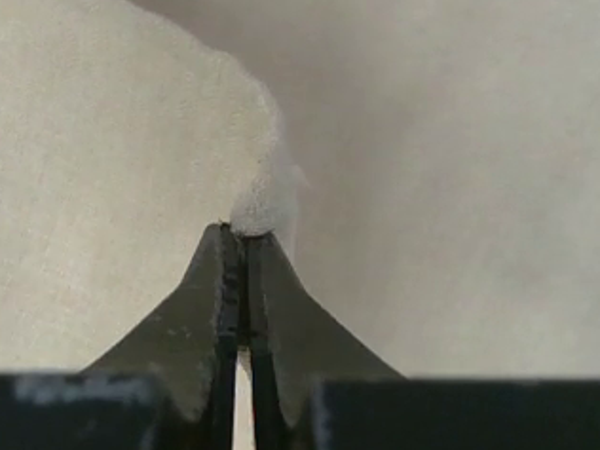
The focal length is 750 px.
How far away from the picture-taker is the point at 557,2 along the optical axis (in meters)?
0.22

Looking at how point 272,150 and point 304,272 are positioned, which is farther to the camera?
point 304,272

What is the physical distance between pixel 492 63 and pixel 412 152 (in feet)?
0.12

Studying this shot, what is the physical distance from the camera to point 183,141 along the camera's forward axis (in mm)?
202

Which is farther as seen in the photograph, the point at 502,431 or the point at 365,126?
the point at 365,126

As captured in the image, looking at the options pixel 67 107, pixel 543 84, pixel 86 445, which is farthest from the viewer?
pixel 543 84

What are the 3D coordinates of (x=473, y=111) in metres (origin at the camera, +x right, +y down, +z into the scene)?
(0.051, -0.034, 0.220)

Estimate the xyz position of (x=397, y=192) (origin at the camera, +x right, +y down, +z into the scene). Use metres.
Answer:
(0.029, -0.010, 0.223)

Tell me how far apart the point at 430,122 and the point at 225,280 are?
0.407ft

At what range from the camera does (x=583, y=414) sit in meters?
0.03

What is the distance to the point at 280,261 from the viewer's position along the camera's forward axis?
12.3cm

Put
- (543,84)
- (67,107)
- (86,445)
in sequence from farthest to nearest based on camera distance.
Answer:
(543,84), (67,107), (86,445)

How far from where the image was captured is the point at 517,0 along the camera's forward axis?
0.705 ft

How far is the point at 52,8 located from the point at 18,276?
0.248 feet

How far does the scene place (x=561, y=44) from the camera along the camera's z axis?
0.22 meters

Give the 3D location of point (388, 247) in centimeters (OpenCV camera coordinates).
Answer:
(2.6, 0.6, 22.6)

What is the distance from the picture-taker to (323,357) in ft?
0.28

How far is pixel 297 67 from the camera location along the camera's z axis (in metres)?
0.21

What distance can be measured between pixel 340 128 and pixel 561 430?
7.35 inches

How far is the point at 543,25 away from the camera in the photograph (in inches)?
8.55

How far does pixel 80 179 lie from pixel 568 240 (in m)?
0.15

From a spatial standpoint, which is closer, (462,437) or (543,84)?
(462,437)

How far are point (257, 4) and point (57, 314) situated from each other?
104mm
